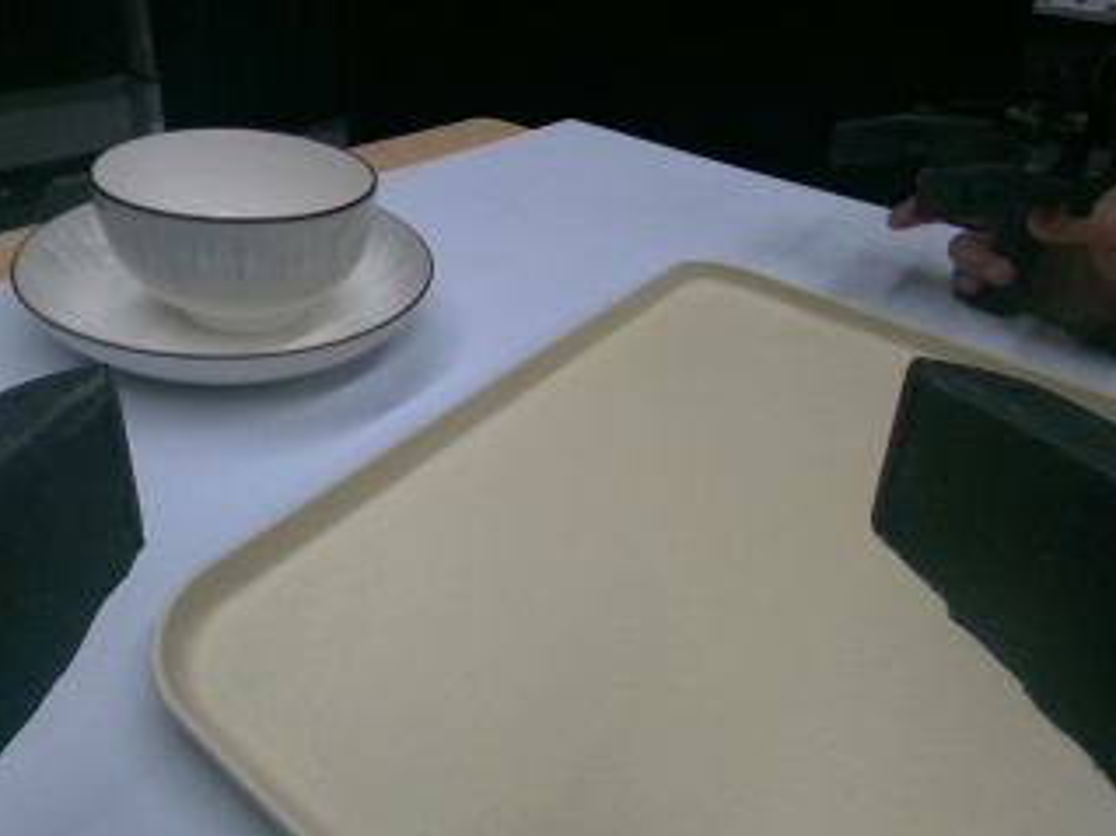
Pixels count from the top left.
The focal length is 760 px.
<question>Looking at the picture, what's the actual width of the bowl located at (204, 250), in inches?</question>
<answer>It measures about 3.9 in.</answer>
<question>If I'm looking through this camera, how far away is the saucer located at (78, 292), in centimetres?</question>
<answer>Roughly 33.3 cm from the viewpoint.</answer>
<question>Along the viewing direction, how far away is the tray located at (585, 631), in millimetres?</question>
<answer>The tray located at (585, 631) sits about 224 mm away.</answer>
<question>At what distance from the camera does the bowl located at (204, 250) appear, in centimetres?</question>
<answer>The bowl located at (204, 250) sits about 27.4 cm away.</answer>
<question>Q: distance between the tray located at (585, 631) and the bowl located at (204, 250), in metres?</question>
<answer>Just about 0.186 m.</answer>
